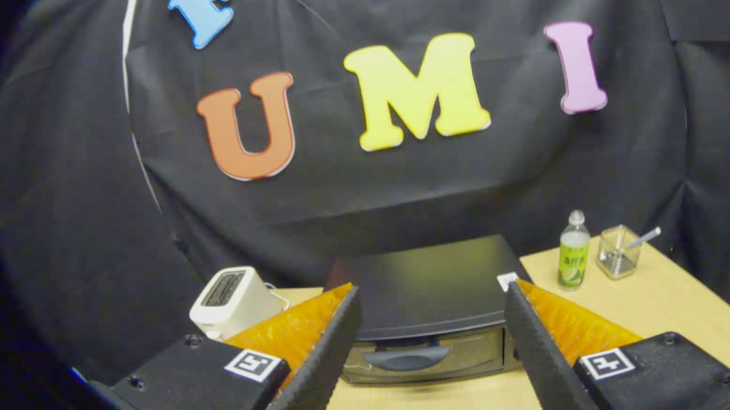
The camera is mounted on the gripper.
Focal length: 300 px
Prompt: Would you say the surface at (313, 37) sits under 30 cm away from the camera?
Response: no

Prompt: Locate the dark handle with one point. Answer "NOT_FOUND" if you can't see it.
Response: (406, 359)

Prompt: How far off is the green-labelled bottle from whoever took this picture (centimeters)? Just the number. Answer "NOT_FOUND" if you can't see it.
Response: 47.0

